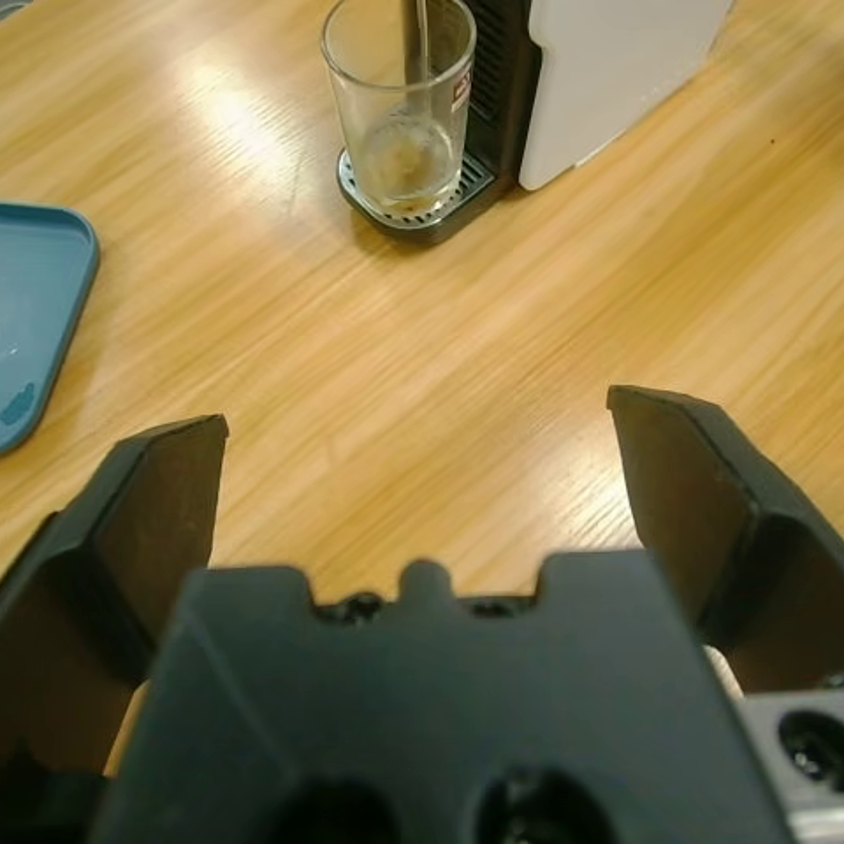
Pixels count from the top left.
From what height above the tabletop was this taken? 28.3 cm.
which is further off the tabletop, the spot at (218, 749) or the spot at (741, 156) The spot at (218, 749).
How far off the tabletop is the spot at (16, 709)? 21.3 cm.
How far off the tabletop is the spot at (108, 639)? 19.6 cm.
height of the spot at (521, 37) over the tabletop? 10.8 cm.
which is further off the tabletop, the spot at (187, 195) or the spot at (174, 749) The spot at (174, 749).
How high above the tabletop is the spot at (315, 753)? 23.5 cm.
